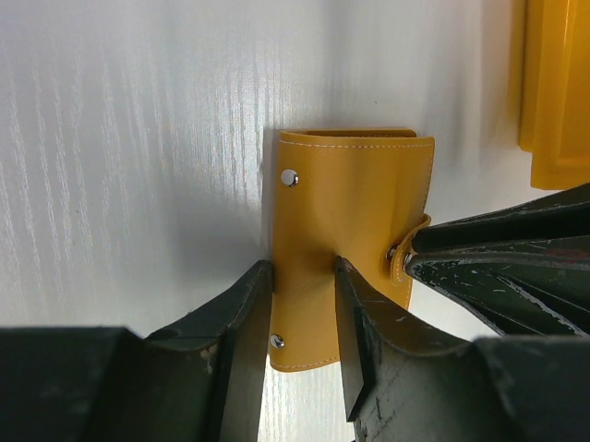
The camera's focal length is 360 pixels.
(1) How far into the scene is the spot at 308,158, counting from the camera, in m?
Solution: Approximately 0.130 meters.
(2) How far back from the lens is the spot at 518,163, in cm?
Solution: Approximately 22.1 centimeters.
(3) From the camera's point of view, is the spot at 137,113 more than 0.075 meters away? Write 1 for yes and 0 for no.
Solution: 1
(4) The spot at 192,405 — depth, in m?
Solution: Approximately 0.053 meters.
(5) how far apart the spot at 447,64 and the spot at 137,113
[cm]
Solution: Approximately 13.9 centimeters.
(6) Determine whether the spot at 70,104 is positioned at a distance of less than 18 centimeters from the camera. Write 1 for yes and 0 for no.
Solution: 1
